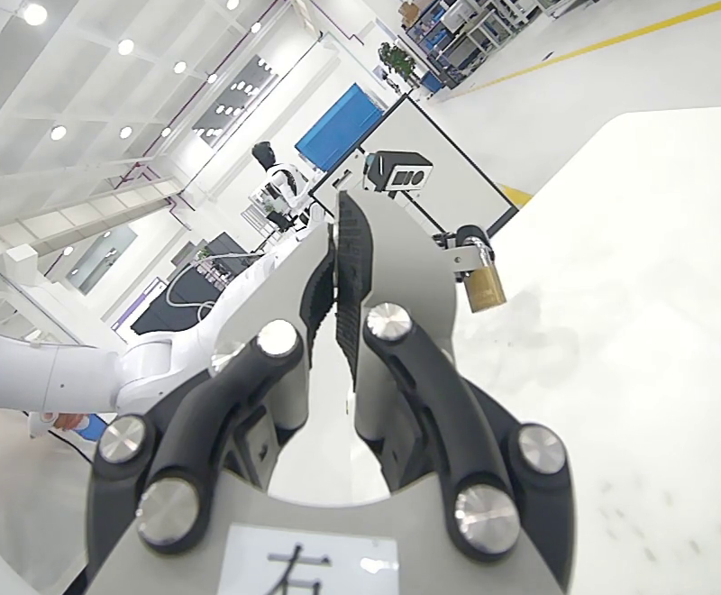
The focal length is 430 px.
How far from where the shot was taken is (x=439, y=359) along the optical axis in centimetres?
8.4

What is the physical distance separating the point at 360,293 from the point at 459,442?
0.043 metres

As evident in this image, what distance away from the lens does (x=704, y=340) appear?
31.0 centimetres

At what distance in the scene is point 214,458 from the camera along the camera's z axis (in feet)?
0.228

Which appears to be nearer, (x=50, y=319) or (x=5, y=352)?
(x=5, y=352)

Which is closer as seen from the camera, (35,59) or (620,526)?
(620,526)

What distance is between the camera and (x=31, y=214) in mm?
4565

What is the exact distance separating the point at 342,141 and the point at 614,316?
2.010 meters

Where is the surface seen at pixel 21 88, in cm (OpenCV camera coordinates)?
(-298.6, -180.2, 315.5)

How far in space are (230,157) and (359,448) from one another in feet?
17.736

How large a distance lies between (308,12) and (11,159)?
397.6 cm

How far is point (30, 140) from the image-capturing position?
3.738 metres

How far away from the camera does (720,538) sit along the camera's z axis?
0.792 feet

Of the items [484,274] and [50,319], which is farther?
[50,319]

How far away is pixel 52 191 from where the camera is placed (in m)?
4.600

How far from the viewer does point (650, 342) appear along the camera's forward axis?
0.343 meters

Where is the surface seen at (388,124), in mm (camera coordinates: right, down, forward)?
(165, -896, 2149)

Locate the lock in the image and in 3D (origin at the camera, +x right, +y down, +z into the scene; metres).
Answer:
(484, 288), at (0.105, -0.010, 0.379)
